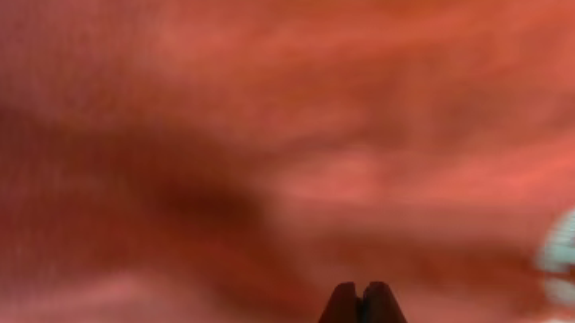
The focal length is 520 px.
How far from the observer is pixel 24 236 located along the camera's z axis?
11.7 centimetres

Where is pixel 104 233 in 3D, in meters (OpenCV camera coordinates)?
(-0.039, 0.015, 0.119)

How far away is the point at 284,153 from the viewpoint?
11.8 cm

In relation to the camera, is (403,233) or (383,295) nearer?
(383,295)

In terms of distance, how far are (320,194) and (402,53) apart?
0.04 m

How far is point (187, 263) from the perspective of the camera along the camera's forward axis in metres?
0.12

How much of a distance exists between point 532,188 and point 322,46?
2.53 inches

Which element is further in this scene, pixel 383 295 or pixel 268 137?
pixel 268 137

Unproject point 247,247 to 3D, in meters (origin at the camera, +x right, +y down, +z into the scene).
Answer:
(-0.008, 0.019, 0.122)

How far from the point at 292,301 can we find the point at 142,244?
3.6 cm

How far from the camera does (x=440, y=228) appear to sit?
0.409 feet

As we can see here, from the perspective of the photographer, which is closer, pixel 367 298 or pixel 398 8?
pixel 367 298

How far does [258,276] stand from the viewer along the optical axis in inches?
4.86

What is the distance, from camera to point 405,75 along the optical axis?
0.12m

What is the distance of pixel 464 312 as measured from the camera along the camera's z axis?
5.19 inches

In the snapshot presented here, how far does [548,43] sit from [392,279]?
2.72 inches

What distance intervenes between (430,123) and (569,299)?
0.07 meters

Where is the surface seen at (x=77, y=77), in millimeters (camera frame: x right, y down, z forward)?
(-41, -17, 109)

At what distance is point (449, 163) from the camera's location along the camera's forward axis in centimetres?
12.1

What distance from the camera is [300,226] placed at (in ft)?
0.40
